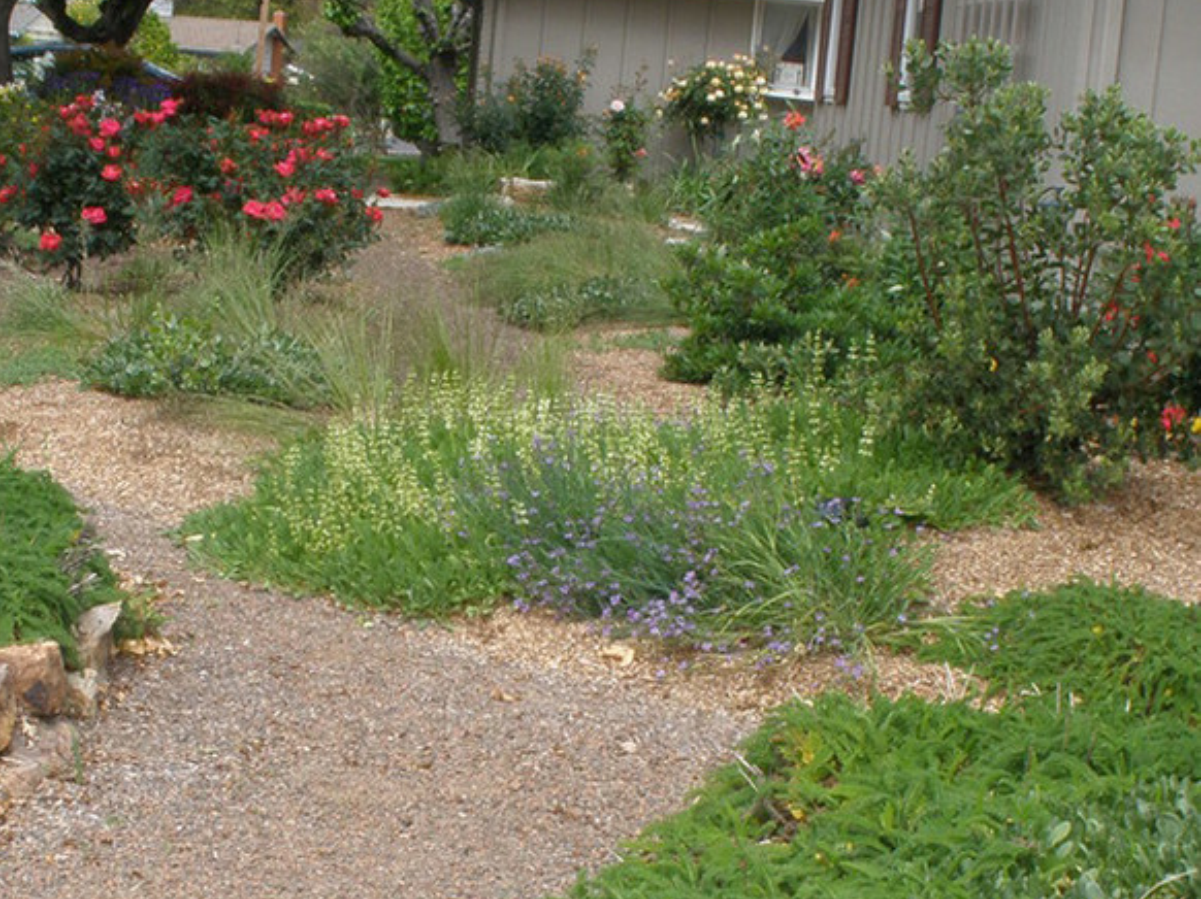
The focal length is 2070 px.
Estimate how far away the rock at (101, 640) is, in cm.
631.6
